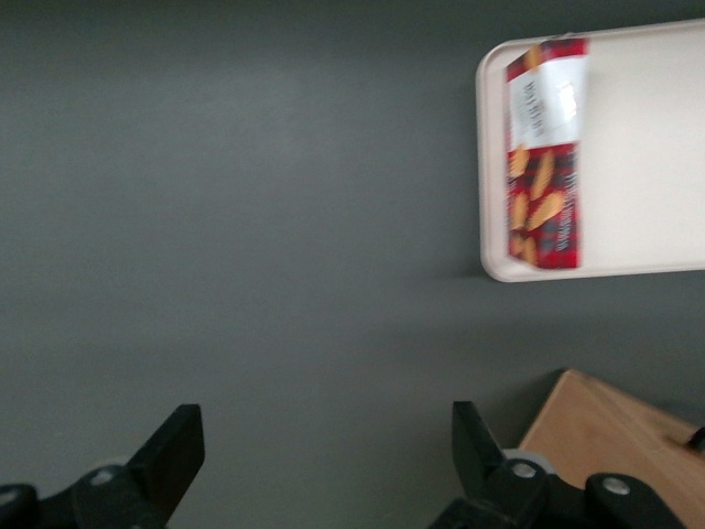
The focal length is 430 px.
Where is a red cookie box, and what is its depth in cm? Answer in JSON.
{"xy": [543, 154], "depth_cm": 40.9}
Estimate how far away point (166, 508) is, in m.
0.121
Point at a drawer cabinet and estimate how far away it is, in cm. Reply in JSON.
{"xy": [606, 435], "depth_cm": 42.7}
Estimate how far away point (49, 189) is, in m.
0.534
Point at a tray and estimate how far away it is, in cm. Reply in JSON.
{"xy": [649, 144], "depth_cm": 47.2}
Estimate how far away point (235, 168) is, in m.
0.512
